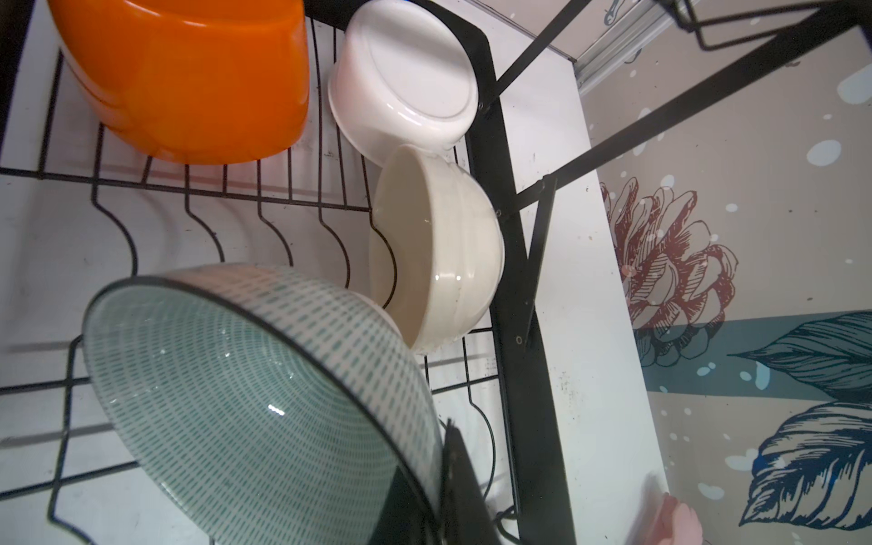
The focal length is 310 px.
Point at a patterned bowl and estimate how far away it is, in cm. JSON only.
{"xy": [261, 387], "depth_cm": 12.3}
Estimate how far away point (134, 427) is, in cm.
10.3
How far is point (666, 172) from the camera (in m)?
0.44
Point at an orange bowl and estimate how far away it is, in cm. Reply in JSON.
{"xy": [192, 72], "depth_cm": 13.4}
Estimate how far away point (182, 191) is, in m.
0.18
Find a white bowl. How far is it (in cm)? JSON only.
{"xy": [434, 216], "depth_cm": 13.4}
